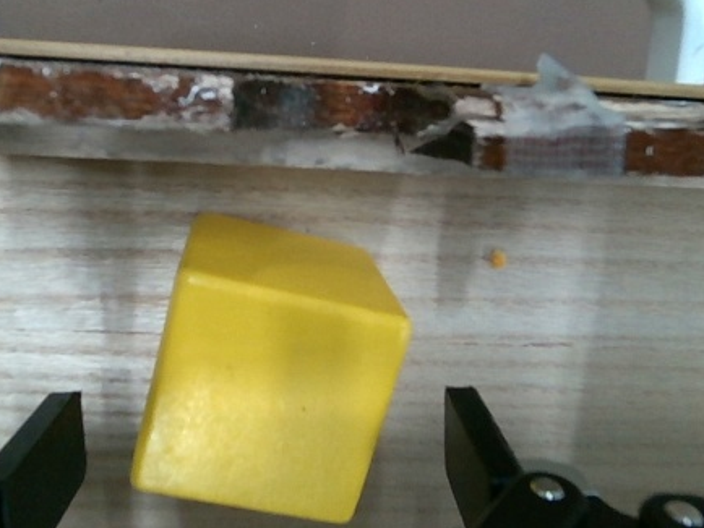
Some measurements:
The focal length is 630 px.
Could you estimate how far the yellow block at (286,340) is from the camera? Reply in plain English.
The depth of the yellow block at (286,340) is 5.0in.

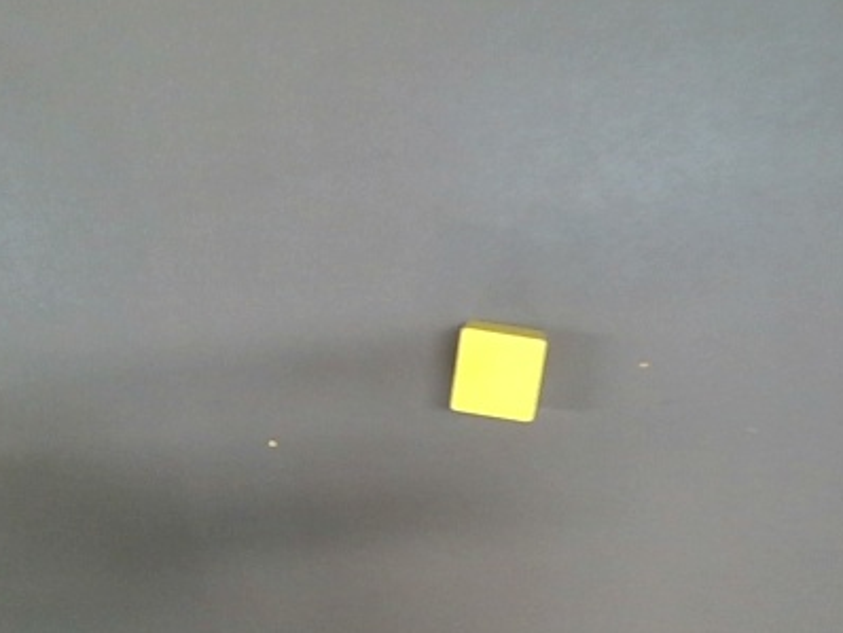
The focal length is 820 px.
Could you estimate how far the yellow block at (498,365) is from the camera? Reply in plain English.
The depth of the yellow block at (498,365) is 18.6in.

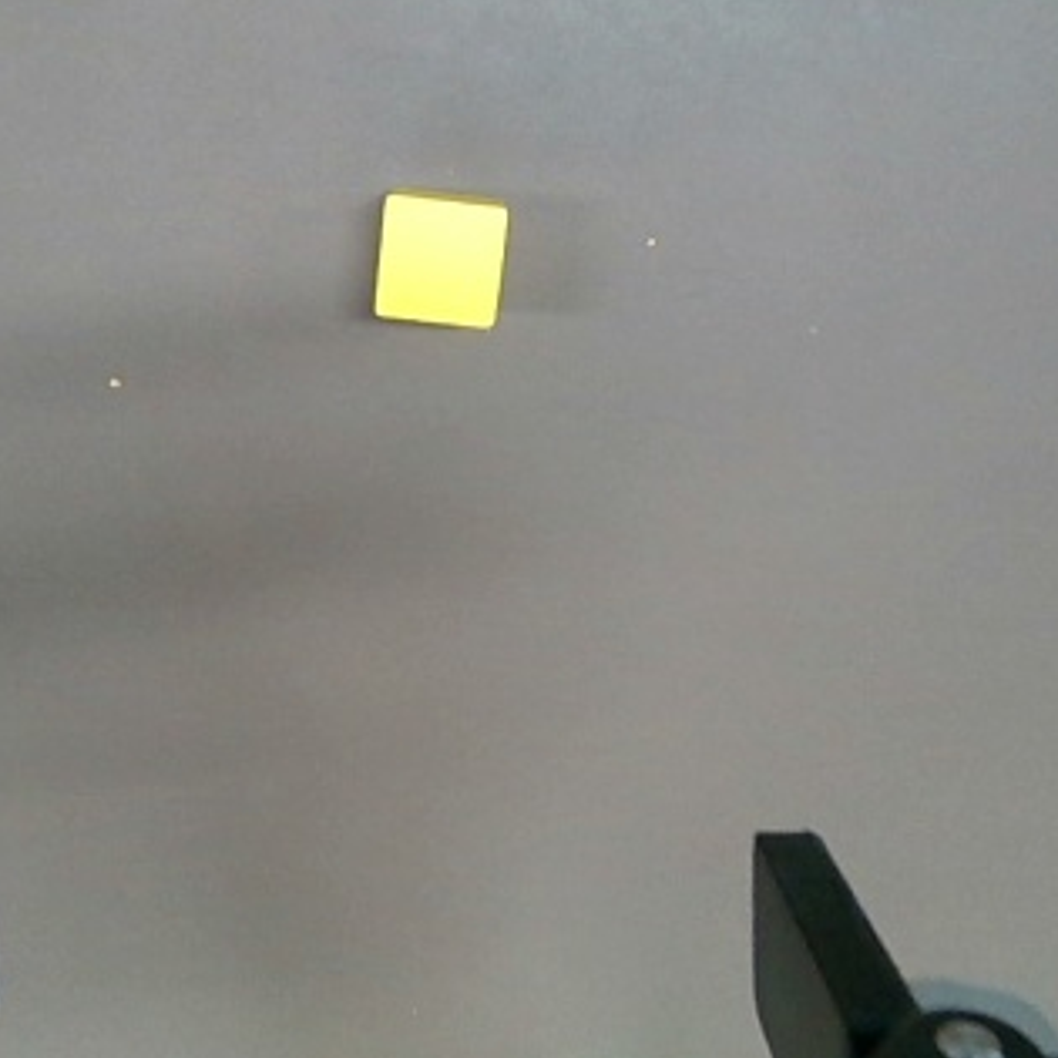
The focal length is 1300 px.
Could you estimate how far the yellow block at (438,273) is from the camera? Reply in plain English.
The depth of the yellow block at (438,273) is 20.5in.

